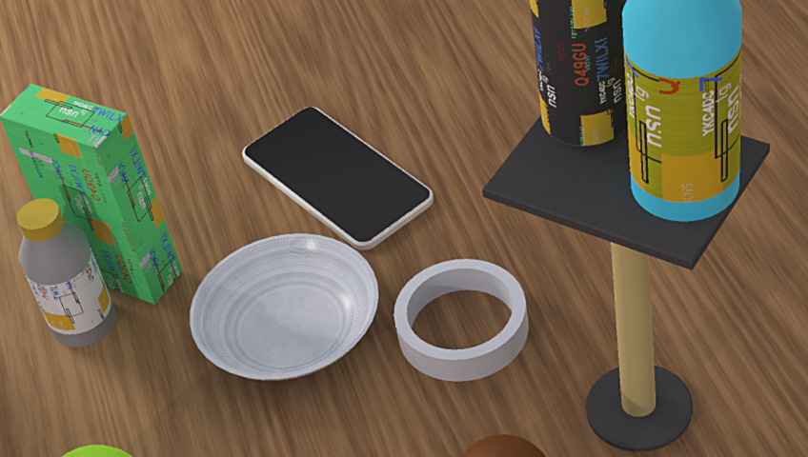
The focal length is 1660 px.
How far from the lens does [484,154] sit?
131.6cm

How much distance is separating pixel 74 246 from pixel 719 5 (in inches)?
21.24

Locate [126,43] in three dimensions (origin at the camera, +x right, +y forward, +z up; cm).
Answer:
(-24.7, 147.6, 16.5)

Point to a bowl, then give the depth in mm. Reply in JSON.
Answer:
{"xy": [284, 307], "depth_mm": 1228}

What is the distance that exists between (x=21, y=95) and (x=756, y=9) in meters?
0.611

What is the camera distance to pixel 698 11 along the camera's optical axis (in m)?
0.826

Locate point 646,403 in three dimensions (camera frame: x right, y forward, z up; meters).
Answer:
(0.161, 1.102, -0.116)

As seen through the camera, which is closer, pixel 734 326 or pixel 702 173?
pixel 702 173

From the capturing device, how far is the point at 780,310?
1167mm

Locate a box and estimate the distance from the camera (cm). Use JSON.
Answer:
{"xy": [95, 185], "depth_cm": 117.1}

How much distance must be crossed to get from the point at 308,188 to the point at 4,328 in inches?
10.07

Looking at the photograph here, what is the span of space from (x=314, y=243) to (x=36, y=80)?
1.196 feet

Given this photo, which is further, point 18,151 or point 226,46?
point 226,46

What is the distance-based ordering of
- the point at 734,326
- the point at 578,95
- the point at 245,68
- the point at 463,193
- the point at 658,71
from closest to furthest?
the point at 658,71 → the point at 578,95 → the point at 734,326 → the point at 463,193 → the point at 245,68

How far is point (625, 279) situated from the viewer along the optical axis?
101.3 centimetres

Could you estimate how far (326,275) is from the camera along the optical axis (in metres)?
1.236

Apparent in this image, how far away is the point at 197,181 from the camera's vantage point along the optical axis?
1.340 metres

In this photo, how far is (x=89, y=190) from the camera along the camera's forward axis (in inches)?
46.50

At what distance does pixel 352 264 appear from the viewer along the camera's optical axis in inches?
48.17
